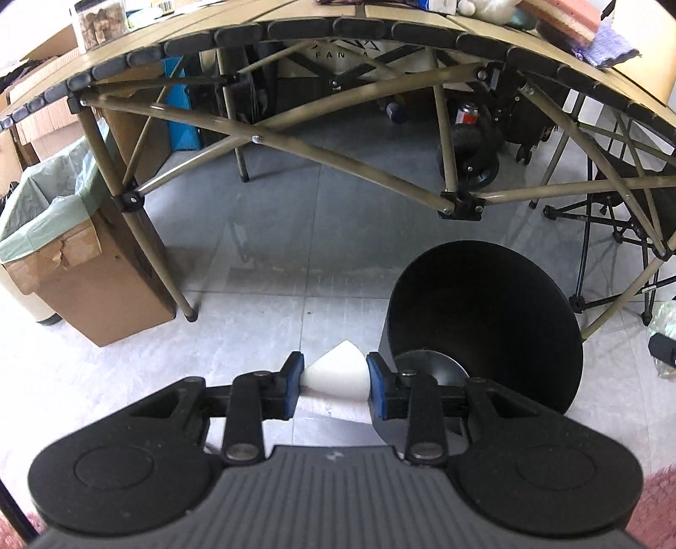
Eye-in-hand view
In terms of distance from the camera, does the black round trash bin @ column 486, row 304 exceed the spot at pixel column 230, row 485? yes
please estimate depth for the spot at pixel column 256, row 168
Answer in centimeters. 86.1cm
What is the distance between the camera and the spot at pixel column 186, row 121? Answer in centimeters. 23.6cm
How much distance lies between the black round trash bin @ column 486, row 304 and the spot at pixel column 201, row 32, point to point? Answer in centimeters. 42.7cm
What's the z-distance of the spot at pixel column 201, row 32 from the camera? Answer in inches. 4.7in
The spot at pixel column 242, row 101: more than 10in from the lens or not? yes
